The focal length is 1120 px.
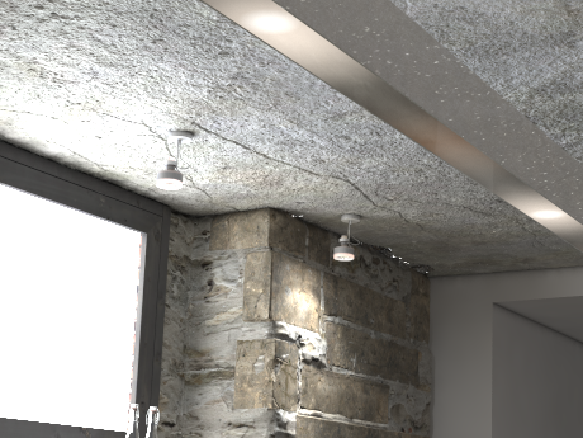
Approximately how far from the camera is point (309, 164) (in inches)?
140

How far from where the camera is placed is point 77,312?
370cm

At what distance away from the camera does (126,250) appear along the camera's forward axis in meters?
3.94

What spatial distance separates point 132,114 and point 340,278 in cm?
151

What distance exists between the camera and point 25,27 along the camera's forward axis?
8.59ft

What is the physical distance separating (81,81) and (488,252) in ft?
7.36

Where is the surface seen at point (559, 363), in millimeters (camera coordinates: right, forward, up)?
(1363, 5724, -737)

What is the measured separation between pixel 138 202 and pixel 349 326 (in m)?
1.03

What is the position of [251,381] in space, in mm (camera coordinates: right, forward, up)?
(-143, 3987, -580)

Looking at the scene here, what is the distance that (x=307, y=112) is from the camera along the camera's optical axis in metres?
3.10

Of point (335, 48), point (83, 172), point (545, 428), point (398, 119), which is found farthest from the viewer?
point (545, 428)

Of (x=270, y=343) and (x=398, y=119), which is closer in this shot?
(x=398, y=119)

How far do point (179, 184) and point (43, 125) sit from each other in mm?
439

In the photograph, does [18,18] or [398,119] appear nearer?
[398,119]

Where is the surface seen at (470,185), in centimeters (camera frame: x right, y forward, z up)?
(59, 373, 11)

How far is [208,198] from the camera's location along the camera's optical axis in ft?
13.2

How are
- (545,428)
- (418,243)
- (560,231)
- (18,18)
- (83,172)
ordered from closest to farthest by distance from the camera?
(560,231) < (18,18) < (83,172) < (418,243) < (545,428)

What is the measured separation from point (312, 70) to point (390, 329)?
3.44m

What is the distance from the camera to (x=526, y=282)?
496 cm

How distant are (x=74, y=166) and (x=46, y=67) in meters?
0.88

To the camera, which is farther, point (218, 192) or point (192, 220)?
point (192, 220)

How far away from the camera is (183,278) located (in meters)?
4.17

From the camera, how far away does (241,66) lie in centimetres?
280
